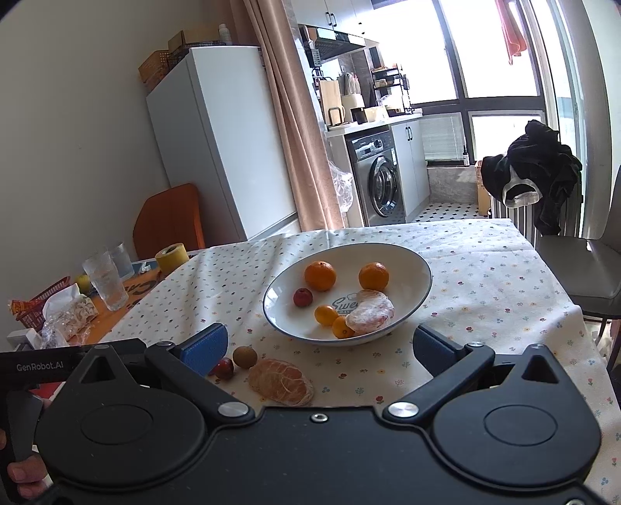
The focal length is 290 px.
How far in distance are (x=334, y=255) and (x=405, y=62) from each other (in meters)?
2.865

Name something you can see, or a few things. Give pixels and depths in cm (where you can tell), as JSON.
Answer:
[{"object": "grey chair", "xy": [582, 272]}, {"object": "wrapped peeled segment", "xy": [371, 311], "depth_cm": 29.7}, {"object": "small red fruit", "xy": [224, 368]}, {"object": "ribbed glass", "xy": [106, 286]}, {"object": "white bowl", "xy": [419, 264], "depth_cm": 35.0}]

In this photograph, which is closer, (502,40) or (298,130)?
(298,130)

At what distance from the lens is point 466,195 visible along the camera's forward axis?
2.576 metres

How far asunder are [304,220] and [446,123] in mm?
2022

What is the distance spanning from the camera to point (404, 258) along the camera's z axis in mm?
380

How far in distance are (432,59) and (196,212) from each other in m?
2.578

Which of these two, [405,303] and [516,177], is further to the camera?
[516,177]

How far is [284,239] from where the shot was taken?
0.637 m

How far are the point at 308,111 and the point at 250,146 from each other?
1.202 feet

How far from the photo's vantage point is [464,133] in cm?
237.4

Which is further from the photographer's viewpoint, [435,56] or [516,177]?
[435,56]

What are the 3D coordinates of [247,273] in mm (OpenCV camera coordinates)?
(-134, 33, 532)

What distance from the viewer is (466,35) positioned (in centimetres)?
179.0

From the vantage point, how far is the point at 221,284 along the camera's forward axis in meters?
0.518

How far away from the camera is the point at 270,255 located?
585 millimetres

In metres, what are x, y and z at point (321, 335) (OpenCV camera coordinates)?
(0.003, 0.090, 0.321)

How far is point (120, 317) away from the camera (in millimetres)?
495
